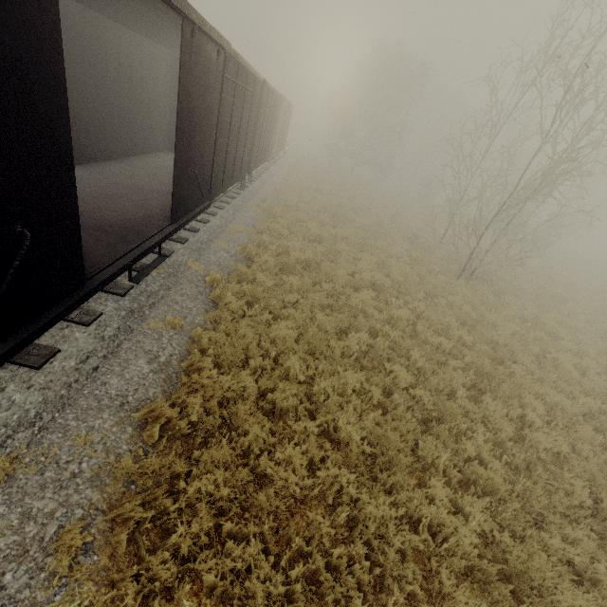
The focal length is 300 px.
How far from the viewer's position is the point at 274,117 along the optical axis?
17375 millimetres

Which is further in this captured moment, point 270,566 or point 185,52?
point 185,52

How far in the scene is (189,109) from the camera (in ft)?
18.8

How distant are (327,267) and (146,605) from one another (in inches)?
347

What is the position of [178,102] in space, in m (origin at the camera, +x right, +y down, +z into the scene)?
(-2.16, -3.47, 5.25)

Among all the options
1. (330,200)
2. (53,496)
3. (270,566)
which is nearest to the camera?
(53,496)

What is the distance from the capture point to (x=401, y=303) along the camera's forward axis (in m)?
10.2

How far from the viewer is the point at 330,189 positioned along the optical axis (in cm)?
2589

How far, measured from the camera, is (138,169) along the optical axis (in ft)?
30.2

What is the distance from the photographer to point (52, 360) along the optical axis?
434 centimetres

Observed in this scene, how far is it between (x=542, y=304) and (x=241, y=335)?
14.9m

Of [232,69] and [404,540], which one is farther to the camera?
[232,69]

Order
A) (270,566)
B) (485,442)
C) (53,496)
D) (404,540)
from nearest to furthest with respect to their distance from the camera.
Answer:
(53,496) < (270,566) < (404,540) < (485,442)

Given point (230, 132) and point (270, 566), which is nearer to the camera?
point (270, 566)

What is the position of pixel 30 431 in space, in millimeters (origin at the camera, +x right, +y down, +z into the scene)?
(-3227, 1510, 3592)

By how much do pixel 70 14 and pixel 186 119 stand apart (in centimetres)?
411

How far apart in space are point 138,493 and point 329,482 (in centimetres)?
242

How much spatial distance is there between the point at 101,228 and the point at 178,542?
4993 mm

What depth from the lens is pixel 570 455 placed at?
620 cm

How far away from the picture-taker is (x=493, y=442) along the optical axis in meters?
6.13

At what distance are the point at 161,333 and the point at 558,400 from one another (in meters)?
9.12

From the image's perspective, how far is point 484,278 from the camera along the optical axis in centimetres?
1591

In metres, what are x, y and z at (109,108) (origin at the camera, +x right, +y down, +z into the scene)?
(-5.49, -5.52, 8.59)
